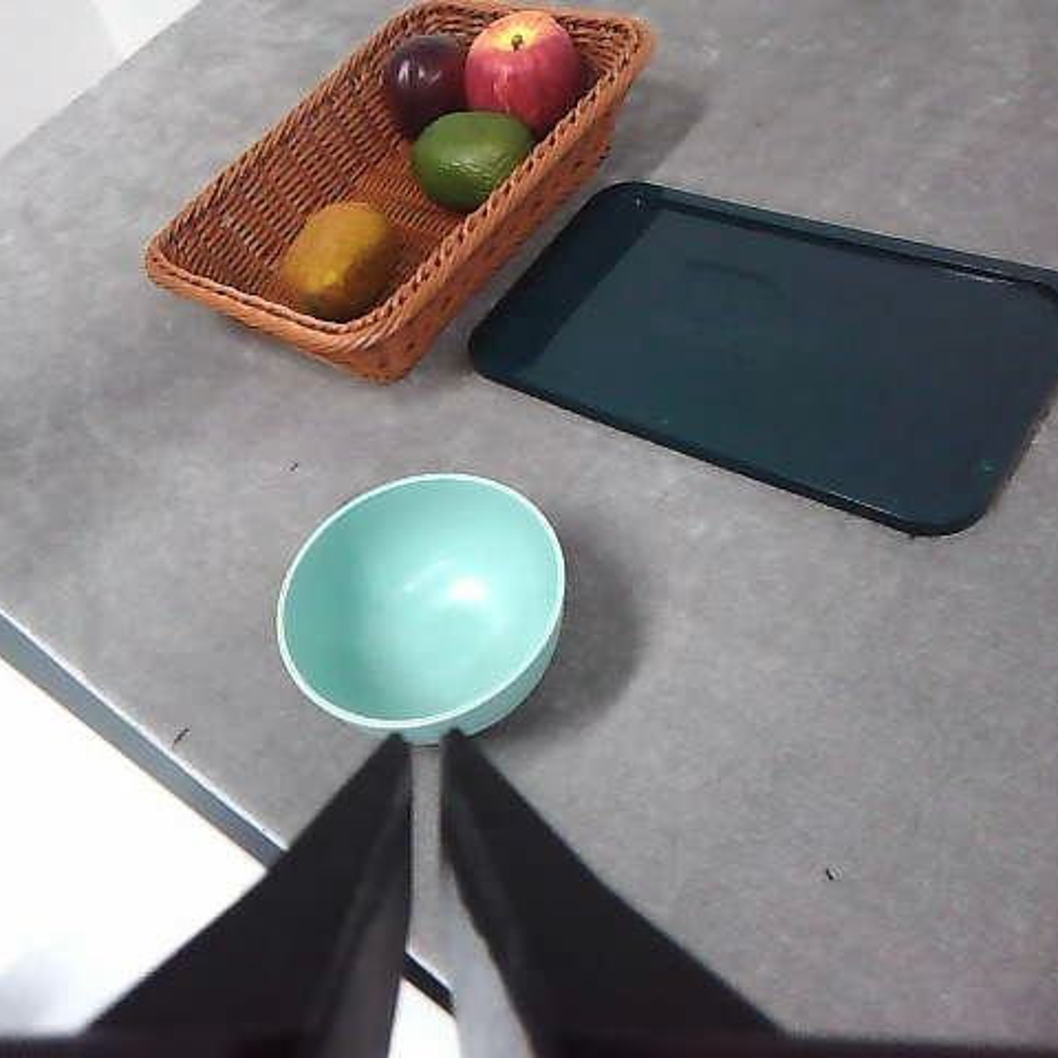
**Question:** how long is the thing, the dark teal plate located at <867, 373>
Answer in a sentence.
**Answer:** The longest measurement of the dark teal plate located at <867, 373> is around 0.267 m.

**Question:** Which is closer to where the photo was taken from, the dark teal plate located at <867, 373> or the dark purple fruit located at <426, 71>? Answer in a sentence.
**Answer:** In this photo, of the dark teal plate located at <867, 373> and the dark purple fruit located at <426, 71>, the one closer to the camera is the dark teal plate.

